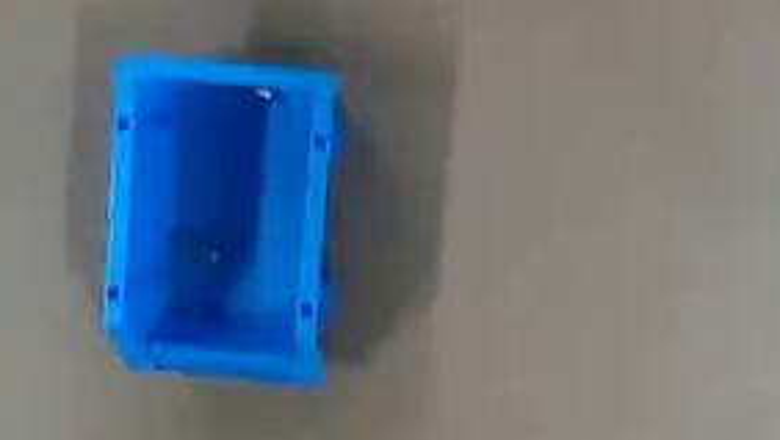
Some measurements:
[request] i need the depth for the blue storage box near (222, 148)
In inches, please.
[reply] 24.7 inches.
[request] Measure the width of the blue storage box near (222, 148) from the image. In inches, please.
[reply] 4.4 inches.
